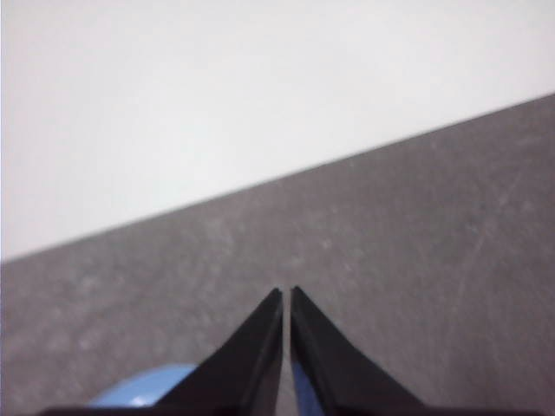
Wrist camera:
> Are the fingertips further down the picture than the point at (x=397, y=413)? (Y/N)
N.
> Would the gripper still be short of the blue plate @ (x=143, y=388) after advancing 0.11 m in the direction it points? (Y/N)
Y
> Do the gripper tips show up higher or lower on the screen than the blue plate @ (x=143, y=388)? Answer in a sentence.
In the picture, the gripper tips appear higher than the blue plate @ (x=143, y=388).
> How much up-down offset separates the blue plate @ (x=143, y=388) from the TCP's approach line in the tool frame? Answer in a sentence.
In the tool frame, the blue plate @ (x=143, y=388)'s up/down displacement from the approach line is 0.216 m down.
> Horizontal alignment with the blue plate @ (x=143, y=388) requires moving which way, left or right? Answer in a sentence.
Compared with the jaws, the blue plate @ (x=143, y=388) is off to the left.
